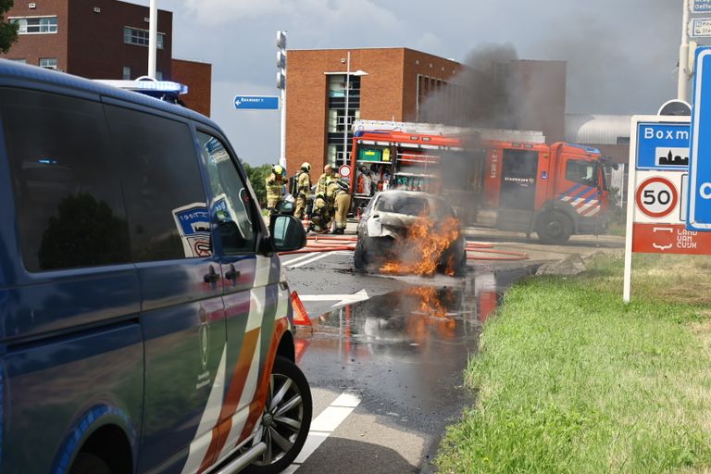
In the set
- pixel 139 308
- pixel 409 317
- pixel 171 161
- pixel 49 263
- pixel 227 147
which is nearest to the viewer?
pixel 49 263

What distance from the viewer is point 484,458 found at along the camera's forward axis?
5.23m

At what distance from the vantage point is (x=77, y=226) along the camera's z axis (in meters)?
3.03

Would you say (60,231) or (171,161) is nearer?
(60,231)

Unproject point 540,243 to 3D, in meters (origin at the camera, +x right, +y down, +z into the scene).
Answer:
(5.74, 0.22, 29.42)

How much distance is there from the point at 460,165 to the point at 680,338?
20.7m

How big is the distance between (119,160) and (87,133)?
0.22 m

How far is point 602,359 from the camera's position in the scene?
820 cm

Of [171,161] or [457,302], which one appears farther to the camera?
[457,302]

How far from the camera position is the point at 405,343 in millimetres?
10180

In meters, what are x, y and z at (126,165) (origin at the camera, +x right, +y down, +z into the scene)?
(-0.83, -0.26, 3.45)

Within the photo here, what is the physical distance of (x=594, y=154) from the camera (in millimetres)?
30703

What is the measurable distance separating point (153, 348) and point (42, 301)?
31.6 inches

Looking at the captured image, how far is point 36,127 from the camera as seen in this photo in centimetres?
288

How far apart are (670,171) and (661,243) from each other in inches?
37.7

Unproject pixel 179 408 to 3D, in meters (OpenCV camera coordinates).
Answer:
(-0.69, 0.67, 3.72)

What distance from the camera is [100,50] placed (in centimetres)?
6756

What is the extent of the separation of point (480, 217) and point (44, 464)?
26.8 metres

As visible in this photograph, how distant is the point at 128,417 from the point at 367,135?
1197 inches

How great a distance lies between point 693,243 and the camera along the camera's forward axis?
41.1 ft

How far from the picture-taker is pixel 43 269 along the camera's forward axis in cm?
276

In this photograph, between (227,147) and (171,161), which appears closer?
(171,161)

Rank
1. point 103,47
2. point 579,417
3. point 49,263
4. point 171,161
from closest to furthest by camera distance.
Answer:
point 49,263 < point 171,161 < point 579,417 < point 103,47
